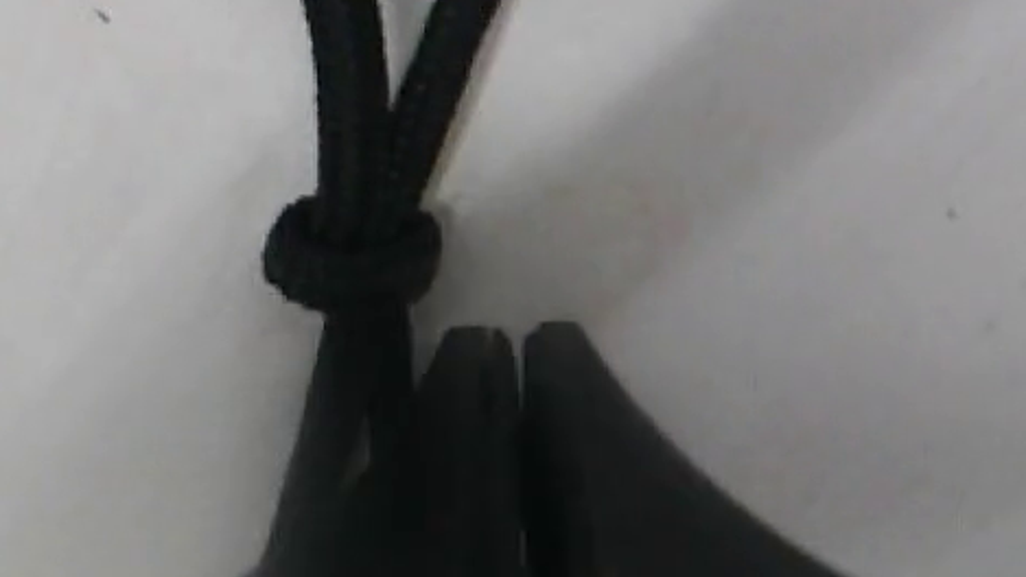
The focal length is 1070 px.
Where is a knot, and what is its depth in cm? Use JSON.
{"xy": [322, 276], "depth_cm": 12.2}
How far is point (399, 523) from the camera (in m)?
0.08
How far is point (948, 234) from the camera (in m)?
0.12
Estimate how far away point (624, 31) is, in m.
0.12
